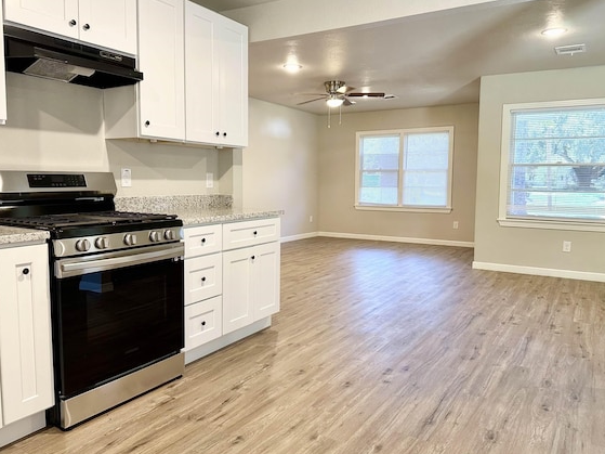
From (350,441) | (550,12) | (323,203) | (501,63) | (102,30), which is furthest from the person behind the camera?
(323,203)

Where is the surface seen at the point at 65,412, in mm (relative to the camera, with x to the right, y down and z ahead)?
(-1056, 824, 2066)

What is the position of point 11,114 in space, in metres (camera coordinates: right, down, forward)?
(-1.51, -0.58, 2.38)

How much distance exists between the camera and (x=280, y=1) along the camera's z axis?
11.7 ft

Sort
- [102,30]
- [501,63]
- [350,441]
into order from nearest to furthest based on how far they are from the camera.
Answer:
[350,441], [102,30], [501,63]

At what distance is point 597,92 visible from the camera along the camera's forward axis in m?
5.44

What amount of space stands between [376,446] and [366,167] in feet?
24.0

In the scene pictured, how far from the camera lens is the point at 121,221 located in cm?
227

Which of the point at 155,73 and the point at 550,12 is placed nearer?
the point at 155,73

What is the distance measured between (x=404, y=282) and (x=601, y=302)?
1870 millimetres

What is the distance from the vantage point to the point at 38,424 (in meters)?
2.07

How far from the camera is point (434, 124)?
8.26 m

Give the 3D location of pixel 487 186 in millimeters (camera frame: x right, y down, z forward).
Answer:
(2355, -511, 6057)

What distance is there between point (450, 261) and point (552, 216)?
144cm

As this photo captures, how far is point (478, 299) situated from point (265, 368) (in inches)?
104

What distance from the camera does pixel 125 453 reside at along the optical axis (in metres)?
1.94

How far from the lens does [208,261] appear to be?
9.40ft

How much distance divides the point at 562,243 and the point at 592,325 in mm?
2110

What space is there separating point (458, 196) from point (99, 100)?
21.8 ft

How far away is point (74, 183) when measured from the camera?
2.62m

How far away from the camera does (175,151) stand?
341cm

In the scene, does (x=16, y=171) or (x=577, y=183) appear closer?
(x=16, y=171)
